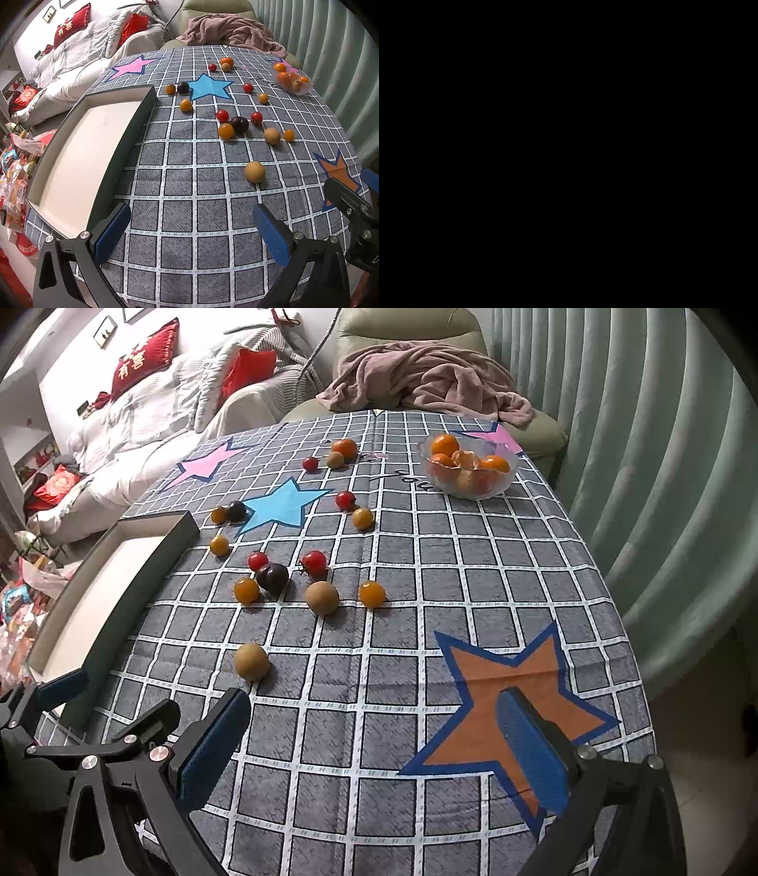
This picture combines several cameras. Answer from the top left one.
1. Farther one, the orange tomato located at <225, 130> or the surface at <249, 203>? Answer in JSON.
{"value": "orange tomato located at <225, 130>"}
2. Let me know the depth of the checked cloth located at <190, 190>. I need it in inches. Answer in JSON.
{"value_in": 6.8}
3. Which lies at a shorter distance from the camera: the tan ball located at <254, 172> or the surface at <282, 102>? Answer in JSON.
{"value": "tan ball located at <254, 172>"}
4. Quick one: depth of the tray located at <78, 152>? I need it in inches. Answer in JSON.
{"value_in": 8.4}
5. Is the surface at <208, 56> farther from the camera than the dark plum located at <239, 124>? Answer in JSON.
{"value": true}
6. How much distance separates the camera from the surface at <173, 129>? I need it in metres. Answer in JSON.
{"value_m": 0.222}
